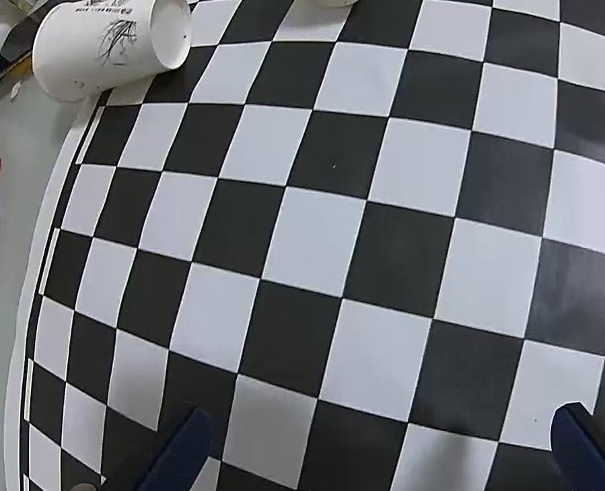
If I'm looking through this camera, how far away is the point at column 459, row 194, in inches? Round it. 7 in.
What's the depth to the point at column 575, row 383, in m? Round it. 0.14 m.
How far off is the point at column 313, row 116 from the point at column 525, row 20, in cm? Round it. 13 cm.
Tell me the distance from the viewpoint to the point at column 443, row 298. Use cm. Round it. 16 cm.
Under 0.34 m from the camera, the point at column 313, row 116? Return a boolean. True
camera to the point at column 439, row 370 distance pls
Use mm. 158 mm.
